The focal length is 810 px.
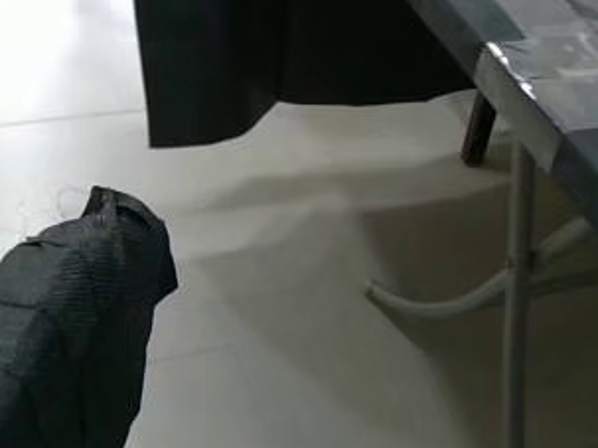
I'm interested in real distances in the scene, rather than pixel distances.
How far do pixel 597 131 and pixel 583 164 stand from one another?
0.02 meters

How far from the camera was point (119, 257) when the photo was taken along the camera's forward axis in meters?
0.09

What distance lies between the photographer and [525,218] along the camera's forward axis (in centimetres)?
68.2

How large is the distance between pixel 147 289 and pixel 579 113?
0.20m

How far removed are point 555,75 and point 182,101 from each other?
30.24 inches

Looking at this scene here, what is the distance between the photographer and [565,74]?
27.7 centimetres

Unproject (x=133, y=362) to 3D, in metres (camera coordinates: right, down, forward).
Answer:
(-0.019, 0.016, 0.097)

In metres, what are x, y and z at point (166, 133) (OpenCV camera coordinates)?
(-0.168, -0.117, 1.042)

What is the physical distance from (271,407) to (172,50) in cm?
43.4

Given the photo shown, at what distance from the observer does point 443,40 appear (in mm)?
325

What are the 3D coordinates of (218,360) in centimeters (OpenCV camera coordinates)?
(-9.5, 16.3, 101.1)

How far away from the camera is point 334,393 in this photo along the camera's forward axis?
3.224ft

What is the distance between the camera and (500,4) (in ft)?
1.03

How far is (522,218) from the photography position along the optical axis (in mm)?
681

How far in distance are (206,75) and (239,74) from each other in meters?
0.05

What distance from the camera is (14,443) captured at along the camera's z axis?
0.07 metres

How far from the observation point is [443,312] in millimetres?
979

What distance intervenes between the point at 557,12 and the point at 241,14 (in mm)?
671
